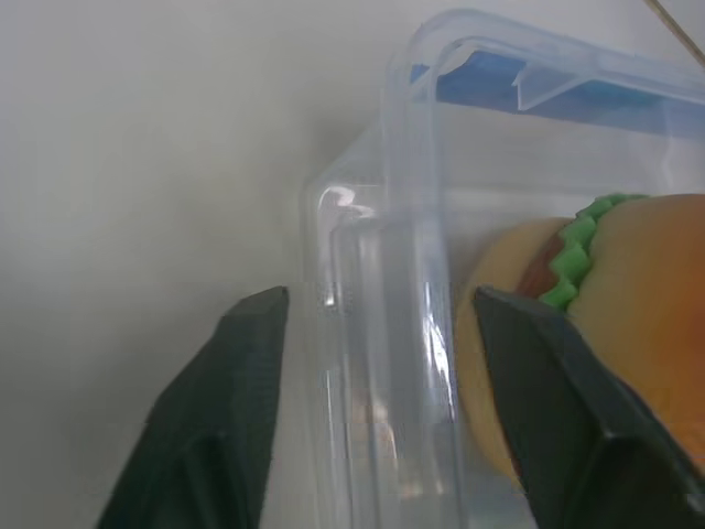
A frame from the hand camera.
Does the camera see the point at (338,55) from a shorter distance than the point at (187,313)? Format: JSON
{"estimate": false}

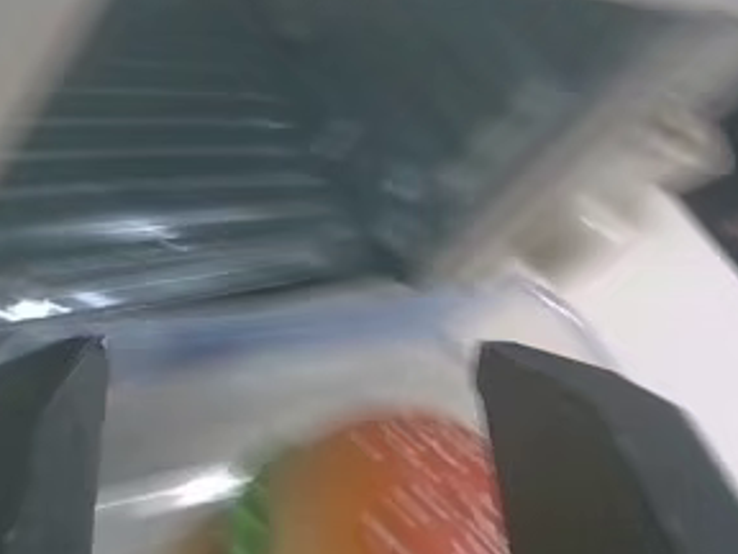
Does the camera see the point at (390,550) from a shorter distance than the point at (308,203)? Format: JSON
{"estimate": true}

